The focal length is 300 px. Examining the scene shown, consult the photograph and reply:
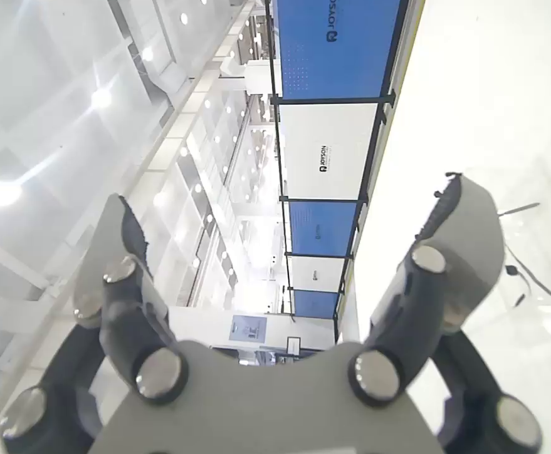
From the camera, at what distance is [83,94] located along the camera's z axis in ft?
12.267

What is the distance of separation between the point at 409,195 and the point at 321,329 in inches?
216.79

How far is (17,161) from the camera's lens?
10.754ft

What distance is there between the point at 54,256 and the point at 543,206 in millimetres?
5209

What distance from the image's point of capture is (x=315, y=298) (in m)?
5.384

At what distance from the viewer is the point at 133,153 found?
16.061 feet

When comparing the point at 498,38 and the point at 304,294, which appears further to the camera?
the point at 304,294

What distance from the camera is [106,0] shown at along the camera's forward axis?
11.782 ft

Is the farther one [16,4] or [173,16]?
[173,16]

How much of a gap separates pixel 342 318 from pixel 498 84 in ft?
17.321

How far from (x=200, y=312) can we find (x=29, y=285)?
2735 mm

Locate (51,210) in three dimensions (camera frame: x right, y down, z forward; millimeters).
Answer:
(-3084, -252, 3899)

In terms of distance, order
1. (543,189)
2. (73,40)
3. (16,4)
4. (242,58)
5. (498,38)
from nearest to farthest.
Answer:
(543,189)
(498,38)
(16,4)
(73,40)
(242,58)

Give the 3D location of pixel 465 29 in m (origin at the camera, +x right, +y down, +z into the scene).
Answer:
(0.186, -0.191, 0.244)

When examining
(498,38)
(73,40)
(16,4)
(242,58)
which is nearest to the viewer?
(498,38)

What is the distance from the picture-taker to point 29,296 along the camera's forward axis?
406.6cm

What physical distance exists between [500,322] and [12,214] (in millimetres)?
4680

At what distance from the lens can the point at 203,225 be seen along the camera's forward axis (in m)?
6.626

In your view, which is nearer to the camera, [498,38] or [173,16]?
[498,38]

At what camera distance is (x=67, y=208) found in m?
4.100

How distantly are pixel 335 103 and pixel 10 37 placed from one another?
11.766 feet

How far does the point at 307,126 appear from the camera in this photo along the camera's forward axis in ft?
8.685

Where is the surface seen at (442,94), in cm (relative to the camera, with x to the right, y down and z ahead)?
(19.2, -15.3, 29.9)
